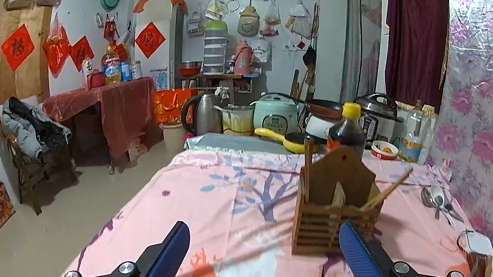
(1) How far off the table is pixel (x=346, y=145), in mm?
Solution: 190 millimeters
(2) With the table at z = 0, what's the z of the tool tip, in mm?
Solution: 223 millimeters
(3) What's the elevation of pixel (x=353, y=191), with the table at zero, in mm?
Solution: 110 millimeters
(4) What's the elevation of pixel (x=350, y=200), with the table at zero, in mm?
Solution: 93 millimeters
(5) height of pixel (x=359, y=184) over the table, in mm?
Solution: 124 millimeters
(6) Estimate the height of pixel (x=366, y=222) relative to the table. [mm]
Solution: 79 millimeters
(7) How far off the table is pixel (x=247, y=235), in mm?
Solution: 0 millimeters
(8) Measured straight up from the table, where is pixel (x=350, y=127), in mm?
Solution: 217 millimeters
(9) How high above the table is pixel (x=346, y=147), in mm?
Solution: 189 millimeters
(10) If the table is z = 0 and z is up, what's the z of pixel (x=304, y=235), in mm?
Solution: 46 millimeters
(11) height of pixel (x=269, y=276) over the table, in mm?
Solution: 0 millimeters
